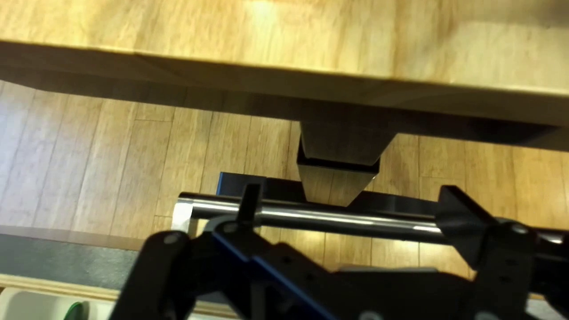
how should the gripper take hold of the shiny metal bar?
close the fingers around it

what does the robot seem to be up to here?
reaching for a metal bar

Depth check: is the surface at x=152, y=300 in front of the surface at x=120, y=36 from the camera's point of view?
yes

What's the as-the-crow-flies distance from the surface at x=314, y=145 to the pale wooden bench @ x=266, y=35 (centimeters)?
~18.4 centimetres

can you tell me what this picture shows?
a black gripper is close to a shiny metal bar below a wooden surface, with light wood flooring underneath.

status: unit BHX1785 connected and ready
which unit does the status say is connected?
the connected unit is BHX1785.

